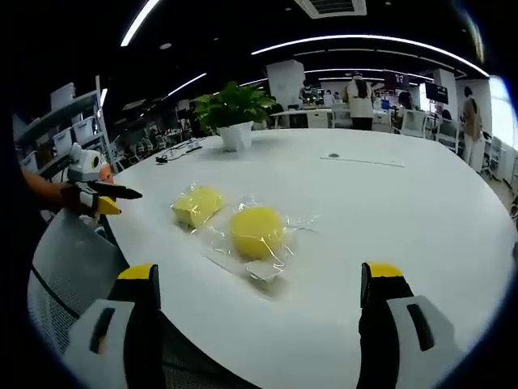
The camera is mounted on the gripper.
Operator: What distance is the white pot from the camera at? Answer in a sentence.
Robot: It's about 29.4 inches away.
Operator: Looking at the rounder yellow silicone block, how wide is it? Answer in a sentence.
Robot: I'd estimate 2.8 inches.
Operator: Tell me how far into the scene the rounder yellow silicone block sits, measured from the camera. Answer in a sentence.
Robot: That's 9.1 inches.
Operator: How far is it from the rounder yellow silicone block at (x=256, y=227) over to the white pot at (x=236, y=137)? Tell me briefly.
Robot: 23.7 inches or so.
Operator: So how far away from us is the potted plant in this picture? Tell me briefly.
Robot: Around 27.0 inches.
